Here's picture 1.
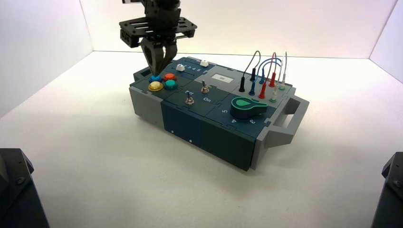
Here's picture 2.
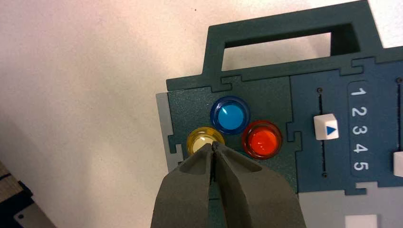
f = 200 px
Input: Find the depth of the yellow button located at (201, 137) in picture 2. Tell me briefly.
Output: About 166 mm from the camera.
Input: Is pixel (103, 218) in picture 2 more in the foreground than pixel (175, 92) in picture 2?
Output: no
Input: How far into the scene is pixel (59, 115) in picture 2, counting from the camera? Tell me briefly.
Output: Depth: 278 mm.
